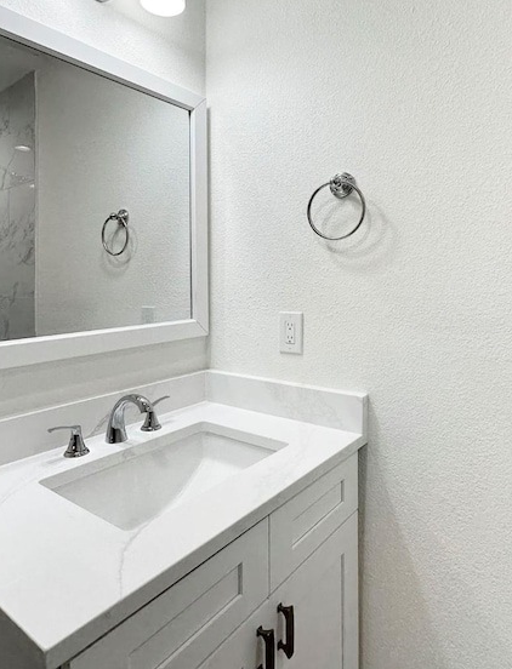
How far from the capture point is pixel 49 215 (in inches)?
45.4

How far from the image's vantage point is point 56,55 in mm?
1133

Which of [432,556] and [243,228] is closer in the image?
[432,556]

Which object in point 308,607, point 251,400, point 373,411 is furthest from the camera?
point 251,400

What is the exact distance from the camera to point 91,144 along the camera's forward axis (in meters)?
1.25

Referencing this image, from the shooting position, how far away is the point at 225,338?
1523 millimetres

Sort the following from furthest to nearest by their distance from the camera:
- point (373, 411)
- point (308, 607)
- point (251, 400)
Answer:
point (251, 400) → point (373, 411) → point (308, 607)

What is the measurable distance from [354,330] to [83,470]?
731 millimetres

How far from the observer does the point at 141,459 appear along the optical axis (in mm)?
1191

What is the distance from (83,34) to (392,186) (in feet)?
2.79

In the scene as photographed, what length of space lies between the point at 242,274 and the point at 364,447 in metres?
0.64

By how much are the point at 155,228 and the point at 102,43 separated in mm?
479

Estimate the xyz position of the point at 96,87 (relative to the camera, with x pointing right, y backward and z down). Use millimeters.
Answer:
(-402, -1235, -632)

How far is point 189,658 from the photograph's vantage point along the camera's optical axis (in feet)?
2.41

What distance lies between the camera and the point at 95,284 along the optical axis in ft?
4.15

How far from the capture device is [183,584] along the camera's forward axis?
2.36 ft

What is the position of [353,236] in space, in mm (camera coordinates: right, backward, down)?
(262, -1214, -259)

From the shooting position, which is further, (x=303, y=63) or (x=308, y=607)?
(x=303, y=63)

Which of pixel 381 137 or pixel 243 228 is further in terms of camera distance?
pixel 243 228

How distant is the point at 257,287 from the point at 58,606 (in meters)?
0.98

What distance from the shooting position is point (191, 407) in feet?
4.86

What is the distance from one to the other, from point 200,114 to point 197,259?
452 mm

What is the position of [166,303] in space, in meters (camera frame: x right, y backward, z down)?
(-0.26, -1.44, -0.09)
